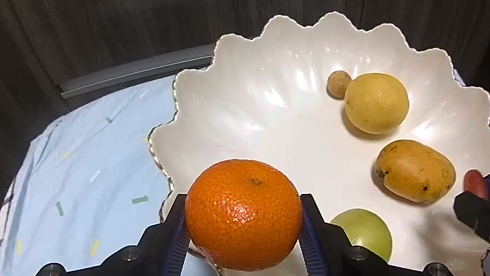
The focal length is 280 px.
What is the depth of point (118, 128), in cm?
27.9
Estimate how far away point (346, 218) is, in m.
0.15
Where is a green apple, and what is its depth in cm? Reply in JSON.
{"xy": [367, 232], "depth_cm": 14.4}
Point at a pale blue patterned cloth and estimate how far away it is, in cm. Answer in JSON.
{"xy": [75, 184], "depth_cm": 23.7}
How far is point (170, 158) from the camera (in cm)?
18.4
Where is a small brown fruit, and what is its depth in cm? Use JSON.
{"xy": [339, 84], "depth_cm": 26.4}
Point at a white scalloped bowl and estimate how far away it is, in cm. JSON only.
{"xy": [270, 103], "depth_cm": 26.8}
